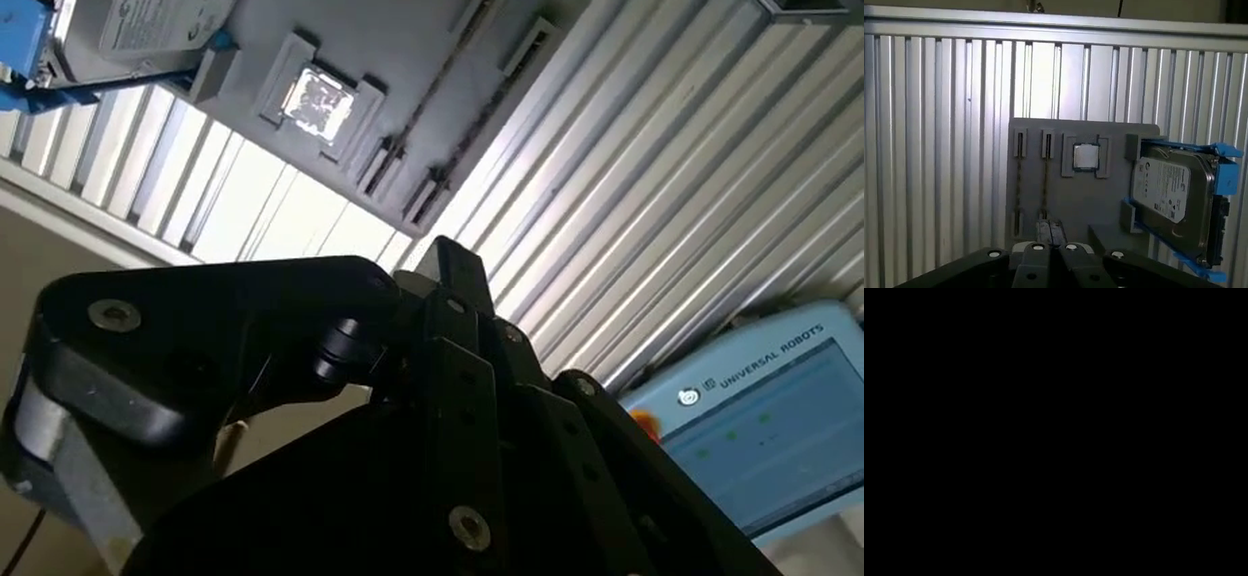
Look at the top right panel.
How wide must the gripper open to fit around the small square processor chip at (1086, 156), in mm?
33 mm
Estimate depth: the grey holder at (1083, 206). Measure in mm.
375 mm
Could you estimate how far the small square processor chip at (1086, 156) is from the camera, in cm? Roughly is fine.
36 cm
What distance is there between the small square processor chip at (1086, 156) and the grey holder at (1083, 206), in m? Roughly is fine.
0.07 m
